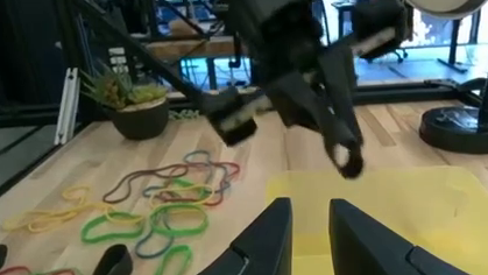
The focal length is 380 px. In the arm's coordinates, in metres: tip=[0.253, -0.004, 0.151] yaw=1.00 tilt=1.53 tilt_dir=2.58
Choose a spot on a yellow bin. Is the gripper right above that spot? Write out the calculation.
Yellow bin: pixel (432, 203)
Where the gripper would land: below the image
Gap right in the image ≈ 0.120 m
Gap up in the image ≈ 0.223 m
Image right, in the arm's axes = (cos(yaw), sin(yaw)) = (cos(1.00), sin(1.00)) = (0.540, 0.841)
Image up, in the arm's axes = (-sin(yaw), cos(yaw)) = (-0.841, 0.540)
Move = gap right × image right + gap up × image up = 0.120 × (0.540, 0.841) + 0.223 × (-0.841, 0.540) = (-0.123, 0.221) m
Goal = tip + move = (0.253, -0.004) + (-0.123, 0.221) = (0.130, 0.217) m
Length of the move = √((-0.123)² + 0.221²) = 0.253 m
Lined up (within 0.02 m)? 0.253 ≥ 0.02, so no
